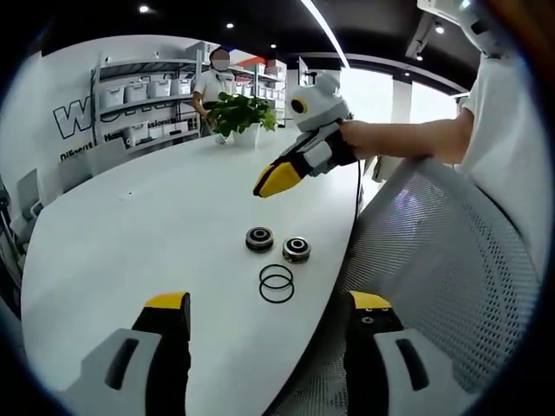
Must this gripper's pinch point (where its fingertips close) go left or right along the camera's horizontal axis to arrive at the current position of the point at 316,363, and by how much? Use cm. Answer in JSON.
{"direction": "right", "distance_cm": 4.1}

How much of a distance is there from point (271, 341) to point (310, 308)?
62 mm

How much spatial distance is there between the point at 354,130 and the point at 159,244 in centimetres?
36.3

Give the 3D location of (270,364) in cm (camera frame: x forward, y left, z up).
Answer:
(13.3, 0.3, -15.1)

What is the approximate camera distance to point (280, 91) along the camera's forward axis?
162.72 inches

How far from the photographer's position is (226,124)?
2.734ft

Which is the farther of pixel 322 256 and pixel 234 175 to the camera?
pixel 234 175

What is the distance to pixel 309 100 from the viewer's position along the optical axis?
0.676 feet

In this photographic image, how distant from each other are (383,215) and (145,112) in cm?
304.4

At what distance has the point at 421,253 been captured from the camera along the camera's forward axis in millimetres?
163

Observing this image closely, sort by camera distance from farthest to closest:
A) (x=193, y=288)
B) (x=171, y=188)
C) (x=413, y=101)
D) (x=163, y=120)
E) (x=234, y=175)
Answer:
(x=413, y=101), (x=163, y=120), (x=234, y=175), (x=171, y=188), (x=193, y=288)

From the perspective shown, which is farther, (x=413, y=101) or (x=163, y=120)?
(x=413, y=101)

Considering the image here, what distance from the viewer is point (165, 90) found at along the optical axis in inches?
63.06

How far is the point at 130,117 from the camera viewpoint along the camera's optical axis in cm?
174.3

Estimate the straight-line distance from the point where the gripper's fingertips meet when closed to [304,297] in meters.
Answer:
0.108

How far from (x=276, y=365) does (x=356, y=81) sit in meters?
6.197

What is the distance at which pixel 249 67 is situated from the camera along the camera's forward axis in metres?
2.979

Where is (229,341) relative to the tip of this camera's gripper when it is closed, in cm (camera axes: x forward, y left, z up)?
(3.7, 5.0, -7.8)

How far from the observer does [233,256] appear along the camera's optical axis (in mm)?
262

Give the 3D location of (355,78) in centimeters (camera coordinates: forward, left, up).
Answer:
(406.4, -247.0, 401.6)

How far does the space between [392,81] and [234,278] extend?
20.615ft

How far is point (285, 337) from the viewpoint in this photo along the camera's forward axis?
0.160 metres

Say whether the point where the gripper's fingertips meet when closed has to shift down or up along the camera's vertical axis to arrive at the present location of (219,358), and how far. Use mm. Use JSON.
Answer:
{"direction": "down", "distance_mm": 90}

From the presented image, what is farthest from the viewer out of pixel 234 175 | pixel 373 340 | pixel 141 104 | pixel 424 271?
pixel 141 104

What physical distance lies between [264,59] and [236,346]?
557.5cm

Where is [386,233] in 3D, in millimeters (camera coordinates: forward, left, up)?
(249, -178, -36)
